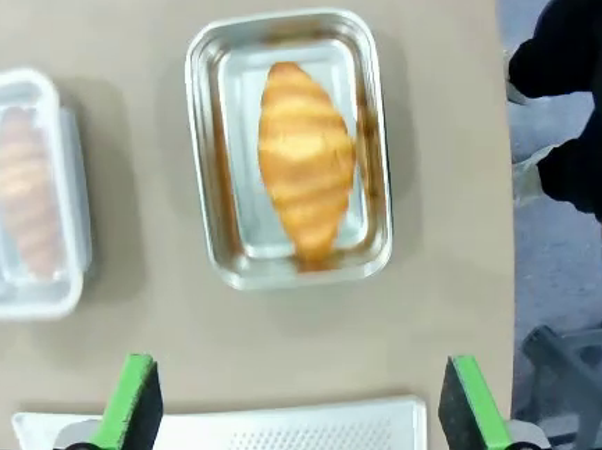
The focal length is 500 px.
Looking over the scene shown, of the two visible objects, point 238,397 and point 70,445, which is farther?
point 238,397

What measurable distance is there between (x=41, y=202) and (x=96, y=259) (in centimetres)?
7.3

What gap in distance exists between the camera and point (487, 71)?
14.43 inches

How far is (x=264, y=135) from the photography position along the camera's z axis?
34.5cm

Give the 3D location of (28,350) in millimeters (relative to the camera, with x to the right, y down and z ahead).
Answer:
(-265, 122, 429)

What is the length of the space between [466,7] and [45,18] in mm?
353

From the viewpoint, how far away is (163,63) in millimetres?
376

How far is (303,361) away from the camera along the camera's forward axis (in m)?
0.416

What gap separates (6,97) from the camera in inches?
14.15

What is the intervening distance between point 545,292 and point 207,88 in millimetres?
1255

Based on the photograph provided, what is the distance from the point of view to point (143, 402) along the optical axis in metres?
0.116

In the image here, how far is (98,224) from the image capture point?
402mm

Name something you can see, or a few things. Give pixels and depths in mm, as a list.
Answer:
- croissant (305, 160): 336 mm
- steel container (207, 161): 344 mm

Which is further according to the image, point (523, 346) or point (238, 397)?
point (523, 346)

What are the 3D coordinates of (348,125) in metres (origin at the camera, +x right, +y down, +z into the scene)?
(0.036, -0.075, 0.374)

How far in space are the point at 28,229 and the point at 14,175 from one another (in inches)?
1.82

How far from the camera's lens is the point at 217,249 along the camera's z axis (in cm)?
34.9

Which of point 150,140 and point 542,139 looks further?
point 542,139
